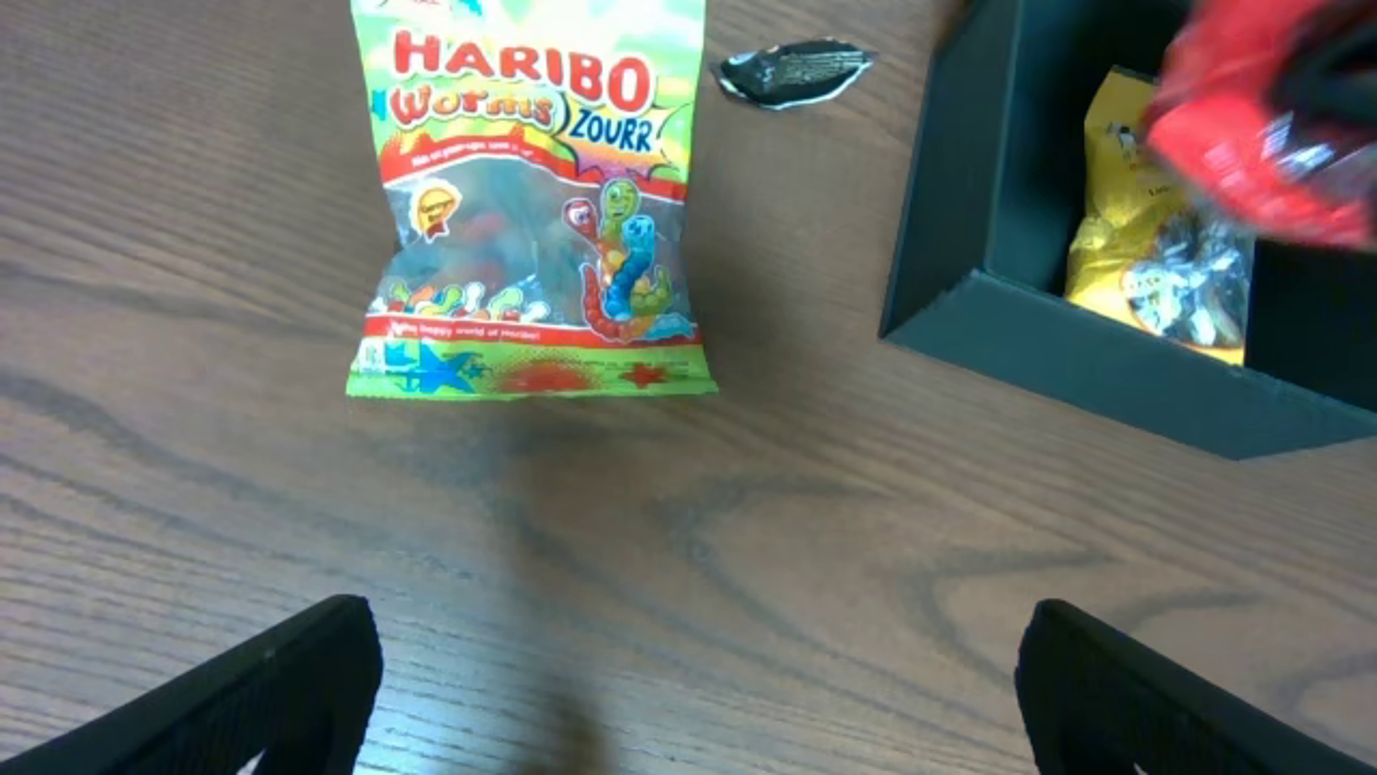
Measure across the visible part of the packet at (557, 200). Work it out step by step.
Physical size ≈ 12.4 cm
Edge pixels: (388, 200), (683, 200)
Size in the image = 683 - 388 = 295 px
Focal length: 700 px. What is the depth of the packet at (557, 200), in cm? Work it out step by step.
Depth = focal length * physical size / size in the image = 700 * 12.4 / 295 = 29.4 cm
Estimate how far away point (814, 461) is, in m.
0.312
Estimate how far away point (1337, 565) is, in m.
0.356
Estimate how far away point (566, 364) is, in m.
0.282
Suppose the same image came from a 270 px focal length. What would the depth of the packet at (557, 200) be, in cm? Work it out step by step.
Depth = focal length * physical size / size in the image = 270 * 12.4 / 295 = 11.3 cm
